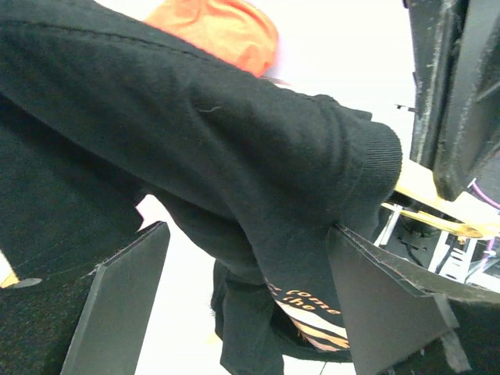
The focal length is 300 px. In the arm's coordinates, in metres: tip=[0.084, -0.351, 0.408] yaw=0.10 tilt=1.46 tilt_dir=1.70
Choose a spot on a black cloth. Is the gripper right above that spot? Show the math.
Black cloth: at (254, 164)
Spot straight below the gripper: (244, 229)
Error right in the picture ≈ 0.015 m
Error up in the picture ≈ 0.007 m
Picture right, in the arm's axes = (cos(yaw), sin(yaw)) = (cos(0.10), sin(0.10)) = (0.995, 0.100)
Picture up, in the arm's axes = (-sin(yaw), cos(yaw)) = (-0.100, 0.995)
Move = error right × picture right + error up × picture up = 0.015 × (0.995, 0.100) + 0.007 × (-0.100, 0.995) = (0.014, 0.008) m
Goal = tip + move = (0.084, -0.351) + (0.014, 0.008) = (0.098, -0.343) m
Length of the move = √(0.014² + 0.008²) = 0.016 m
Lined up (within 0.02 m)? 0.016 < 0.02, so yes
